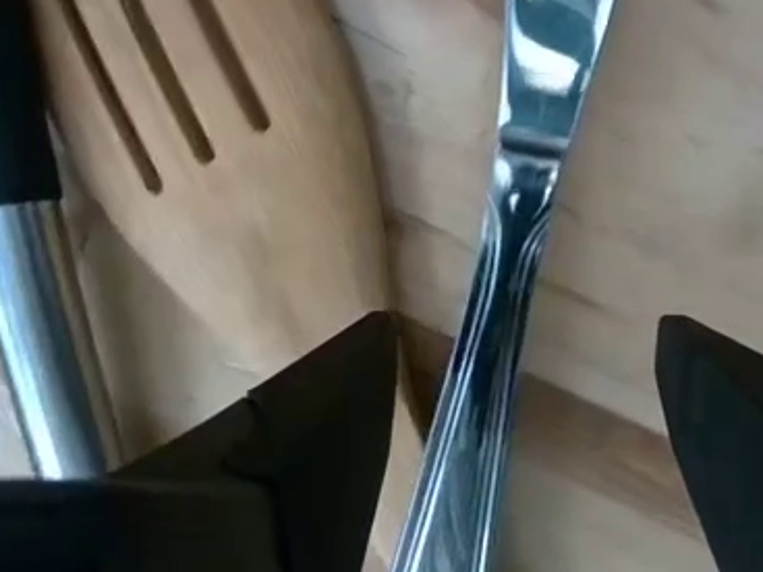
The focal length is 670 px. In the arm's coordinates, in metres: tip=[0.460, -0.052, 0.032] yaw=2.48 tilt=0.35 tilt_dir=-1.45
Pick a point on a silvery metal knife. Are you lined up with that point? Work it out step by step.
Silvery metal knife: pixel (517, 212)
Spot straight below the gripper: (556, 330)
Offset right in the image ≈ -0.006 m
Offset up in the image ≈ 0.024 m
Image right, in the arm's axes = (cos(yaw), sin(yaw)) = (cos(2.48), sin(2.48)) = (-0.789, 0.614)
Image up, in the arm's axes = (-sin(yaw), cos(yaw)) = (-0.614, -0.789)
Move = offset right × image right + offset up × image up = -0.006 × (-0.789, 0.614) + 0.024 × (-0.614, -0.789) = (-0.010, -0.023) m
New position = tip + move = (0.460, -0.052) + (-0.010, -0.023) = (0.450, -0.075) m
Distance to move = √((-0.010)² + (-0.023)²) = 0.025 m
Lined up (within 0.02 m)? 0.025 ≥ 0.02, so no
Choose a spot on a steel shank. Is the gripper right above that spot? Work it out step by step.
Steel shank: pixel (36, 340)
Spot straight below the gripper: (556, 330)
Offset right in the image ≈ -0.096 m
Offset up in the image ≈ -0.001 m
Image right, in the arm's axes = (cos(yaw), sin(yaw)) = (cos(2.48), sin(2.48)) = (-0.789, 0.614)
Image up, in the arm's axes = (-sin(yaw), cos(yaw)) = (-0.614, -0.789)
Move = offset right × image right + offset up × image up = -0.096 × (-0.789, 0.614) + (-0.001) × (-0.614, -0.789) = (0.076, -0.058) m
New position = tip + move = (0.460, -0.052) + (0.076, -0.058) = (0.536, -0.110) m
Distance to move = √(0.076² + (-0.058)²) = 0.096 m
Lined up (within 0.02 m)? 0.096 ≥ 0.02, so no
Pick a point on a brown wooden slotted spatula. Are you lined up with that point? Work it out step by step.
Brown wooden slotted spatula: pixel (195, 127)
Spot straight below the gripper: (556, 330)
Offset right in the image ≈ -0.064 m
Offset up in the image ≈ 0.039 m
Image right, in the arm's axes = (cos(yaw), sin(yaw)) = (cos(2.48), sin(2.48)) = (-0.789, 0.614)
Image up, in the arm's axes = (-sin(yaw), cos(yaw)) = (-0.614, -0.789)
Move = offset right × image right + offset up × image up = -0.064 × (-0.789, 0.614) + 0.039 × (-0.614, -0.789) = (0.027, -0.070) m
New position = tip + move = (0.460, -0.052) + (0.027, -0.070) = (0.487, -0.122) m
Distance to move = √(0.027² + (-0.070)²) = 0.075 m
Lined up (within 0.02 m)? 0.075 ≥ 0.02, so no
